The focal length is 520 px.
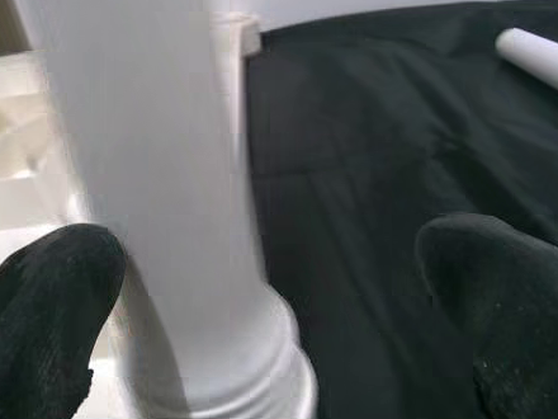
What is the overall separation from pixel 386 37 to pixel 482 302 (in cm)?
48.8

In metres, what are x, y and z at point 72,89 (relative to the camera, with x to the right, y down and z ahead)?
(-0.037, -0.022, 0.088)

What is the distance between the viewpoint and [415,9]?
0.53 m

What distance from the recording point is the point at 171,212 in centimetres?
10.0

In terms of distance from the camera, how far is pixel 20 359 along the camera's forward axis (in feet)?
0.20

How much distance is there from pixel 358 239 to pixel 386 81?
0.707 ft

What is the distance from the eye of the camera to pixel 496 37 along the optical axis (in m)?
0.48

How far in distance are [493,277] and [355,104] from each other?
324 mm

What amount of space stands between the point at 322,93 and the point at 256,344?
1.069ft

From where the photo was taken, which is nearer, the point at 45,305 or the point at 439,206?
the point at 45,305

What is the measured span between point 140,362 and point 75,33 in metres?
0.07

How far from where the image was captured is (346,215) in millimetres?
271

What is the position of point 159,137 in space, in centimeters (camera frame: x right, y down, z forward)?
(-2.2, -1.3, 9.3)

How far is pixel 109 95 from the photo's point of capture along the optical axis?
0.09 metres

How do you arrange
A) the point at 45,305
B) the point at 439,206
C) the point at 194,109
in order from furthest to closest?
the point at 439,206, the point at 194,109, the point at 45,305

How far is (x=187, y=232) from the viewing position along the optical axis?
0.10 meters

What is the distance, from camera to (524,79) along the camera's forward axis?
400mm

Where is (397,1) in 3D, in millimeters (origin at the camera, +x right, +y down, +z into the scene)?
(124, -219, 543)

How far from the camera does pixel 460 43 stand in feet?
1.56

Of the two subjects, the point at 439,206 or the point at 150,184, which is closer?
the point at 150,184

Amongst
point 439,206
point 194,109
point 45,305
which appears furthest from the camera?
point 439,206

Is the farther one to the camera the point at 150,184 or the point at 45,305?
the point at 150,184

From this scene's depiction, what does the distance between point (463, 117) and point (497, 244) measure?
0.29 metres
